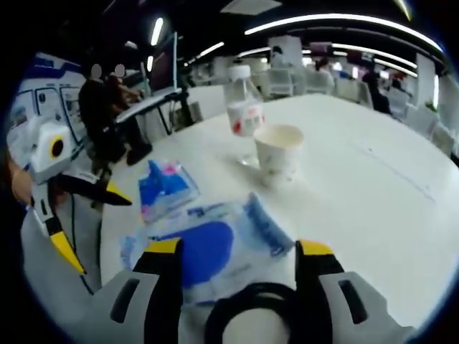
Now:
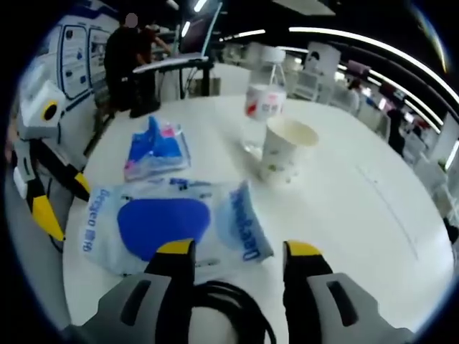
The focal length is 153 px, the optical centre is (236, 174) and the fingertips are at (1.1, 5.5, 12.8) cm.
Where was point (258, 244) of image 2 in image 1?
[280, 241]
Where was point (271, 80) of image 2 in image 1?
[245, 96]
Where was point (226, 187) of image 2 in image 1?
[238, 202]
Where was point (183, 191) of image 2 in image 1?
[202, 217]
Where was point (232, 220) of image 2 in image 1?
[252, 228]
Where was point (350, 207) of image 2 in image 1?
[353, 182]
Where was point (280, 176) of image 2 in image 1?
[280, 177]
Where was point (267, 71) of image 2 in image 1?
[239, 87]
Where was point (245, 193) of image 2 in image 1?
[256, 203]
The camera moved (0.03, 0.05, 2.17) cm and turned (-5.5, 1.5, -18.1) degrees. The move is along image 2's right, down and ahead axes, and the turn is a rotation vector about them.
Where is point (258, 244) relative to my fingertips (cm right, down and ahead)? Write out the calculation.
Same point in image 1: (280, 241)
Lens distortion: too large to triangulate
Depth ~ 11.9 cm
Right of the camera ~ 1.9 cm
Down from the camera ~ 6.0 cm
Offset = (right, down, depth) - fingertips = (1.9, 6.0, 11.9) - (1.1, 5.5, 12.8) = (0.8, 0.5, -0.9) cm
If I closed now, would that point be between the fingertips? yes
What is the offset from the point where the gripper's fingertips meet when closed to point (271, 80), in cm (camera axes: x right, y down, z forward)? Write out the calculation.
Same point in image 1: (245, 96)
Lens distortion: too large to triangulate
Depth ~ 17.7 cm
Right of the camera ~ 4.8 cm
Down from the camera ~ -13.0 cm
Offset = (right, down, depth) - fingertips = (4.8, -13.0, 17.7) - (1.1, 5.5, 12.8) = (3.7, -18.5, 4.9) cm
If I closed now, would that point be between the fingertips? no
